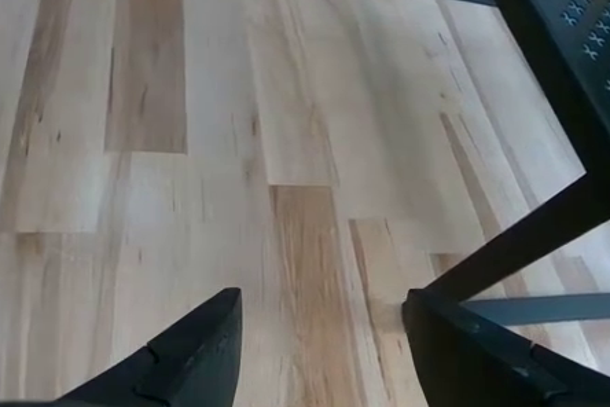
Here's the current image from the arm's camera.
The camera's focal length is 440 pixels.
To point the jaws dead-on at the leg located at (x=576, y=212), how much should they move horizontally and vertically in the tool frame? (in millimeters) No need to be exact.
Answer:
Move 76 mm to the right and 15 mm up to align with the leg located at (x=576, y=212).
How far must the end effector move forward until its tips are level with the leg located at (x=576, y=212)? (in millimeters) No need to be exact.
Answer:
29 mm along the approach axis.
